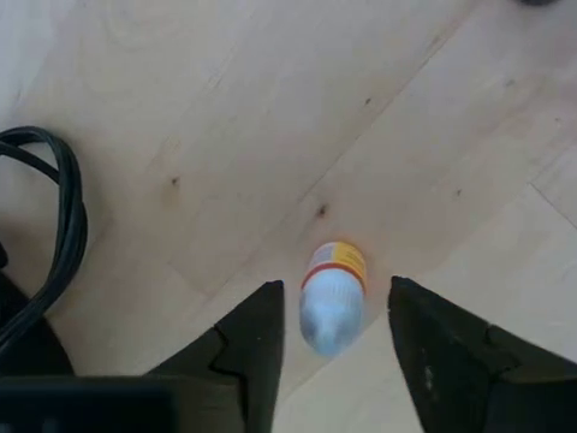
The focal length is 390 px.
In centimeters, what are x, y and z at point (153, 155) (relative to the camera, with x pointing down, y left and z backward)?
(-2.1, 4.7, -13.5)

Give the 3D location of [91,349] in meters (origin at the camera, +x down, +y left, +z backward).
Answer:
(0.056, 0.082, -0.163)

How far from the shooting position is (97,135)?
13.7 centimetres

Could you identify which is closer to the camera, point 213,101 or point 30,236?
point 213,101

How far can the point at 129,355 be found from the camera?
16.1 centimetres

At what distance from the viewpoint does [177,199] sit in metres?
0.138

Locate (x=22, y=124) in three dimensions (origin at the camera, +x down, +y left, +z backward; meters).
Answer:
(-0.033, 0.096, -0.141)

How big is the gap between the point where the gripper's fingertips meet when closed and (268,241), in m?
0.035

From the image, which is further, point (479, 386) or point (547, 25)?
point (547, 25)

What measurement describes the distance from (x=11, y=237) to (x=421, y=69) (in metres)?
0.163

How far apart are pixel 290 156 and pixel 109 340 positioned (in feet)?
0.353

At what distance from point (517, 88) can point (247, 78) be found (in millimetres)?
80

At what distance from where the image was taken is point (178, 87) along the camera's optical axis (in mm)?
128

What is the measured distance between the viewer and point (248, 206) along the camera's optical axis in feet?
0.440

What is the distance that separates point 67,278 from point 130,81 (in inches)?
2.78

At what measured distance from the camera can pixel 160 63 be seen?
0.415 ft

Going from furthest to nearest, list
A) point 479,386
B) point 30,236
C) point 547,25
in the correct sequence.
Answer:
point 30,236, point 547,25, point 479,386

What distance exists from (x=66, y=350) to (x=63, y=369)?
1.2cm

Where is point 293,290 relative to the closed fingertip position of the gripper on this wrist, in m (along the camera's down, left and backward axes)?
(0.006, 0.011, -0.030)

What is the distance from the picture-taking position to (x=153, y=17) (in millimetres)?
123

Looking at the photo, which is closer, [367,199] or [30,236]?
[367,199]

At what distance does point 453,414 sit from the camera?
70 millimetres

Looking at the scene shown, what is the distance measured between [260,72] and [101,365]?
135mm

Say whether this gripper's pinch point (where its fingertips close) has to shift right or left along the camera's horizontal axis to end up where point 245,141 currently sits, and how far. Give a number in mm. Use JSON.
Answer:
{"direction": "left", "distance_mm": 27}

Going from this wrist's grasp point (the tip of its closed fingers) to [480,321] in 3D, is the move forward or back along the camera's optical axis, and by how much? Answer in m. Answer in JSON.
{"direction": "back", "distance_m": 0.034}

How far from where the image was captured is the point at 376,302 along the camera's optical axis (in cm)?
13.5

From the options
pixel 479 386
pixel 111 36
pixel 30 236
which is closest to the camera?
pixel 479 386
